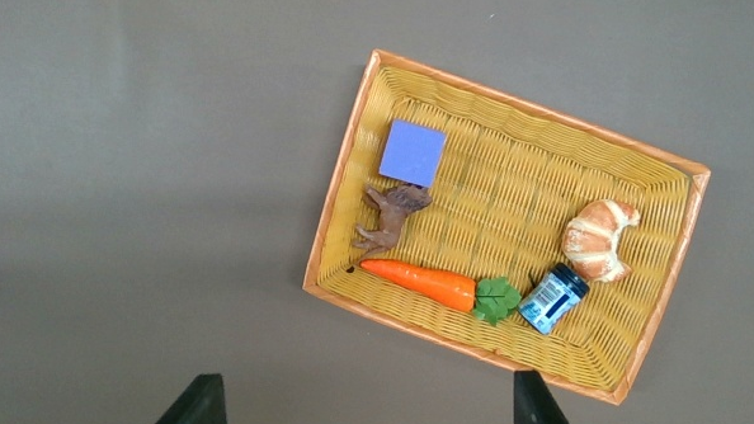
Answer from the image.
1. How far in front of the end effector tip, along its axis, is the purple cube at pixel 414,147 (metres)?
0.371 metres
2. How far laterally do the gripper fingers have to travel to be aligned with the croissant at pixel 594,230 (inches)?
8.9 inches to the right
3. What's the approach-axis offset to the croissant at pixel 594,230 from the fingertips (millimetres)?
380 millimetres
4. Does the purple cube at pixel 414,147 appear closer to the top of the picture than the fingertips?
Yes
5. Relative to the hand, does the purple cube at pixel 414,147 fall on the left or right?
Right
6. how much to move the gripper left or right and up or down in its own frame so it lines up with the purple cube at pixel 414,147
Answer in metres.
0.025 metres to the right, 0.073 metres up
